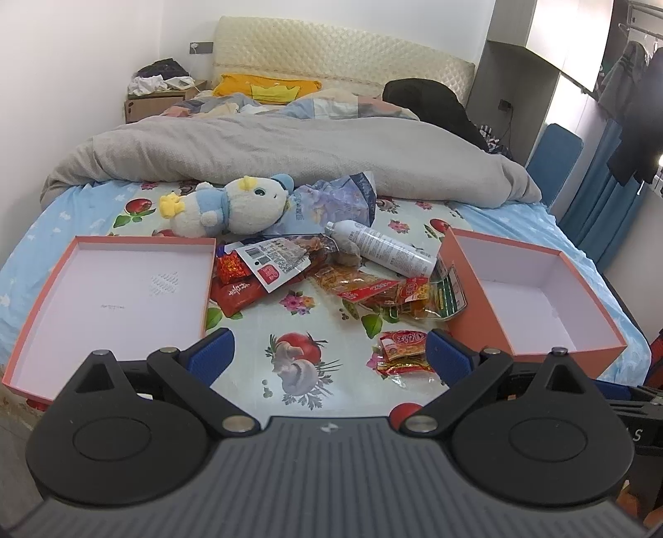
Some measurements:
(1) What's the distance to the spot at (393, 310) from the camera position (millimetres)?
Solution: around 522 mm
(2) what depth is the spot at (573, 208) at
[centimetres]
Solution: around 204.2 cm
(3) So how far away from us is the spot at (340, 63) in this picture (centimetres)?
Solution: around 174.8 cm
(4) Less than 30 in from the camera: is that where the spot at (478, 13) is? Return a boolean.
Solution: false
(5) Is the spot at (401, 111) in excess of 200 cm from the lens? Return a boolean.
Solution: false
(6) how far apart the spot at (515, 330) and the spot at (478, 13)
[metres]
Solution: around 2.283 m
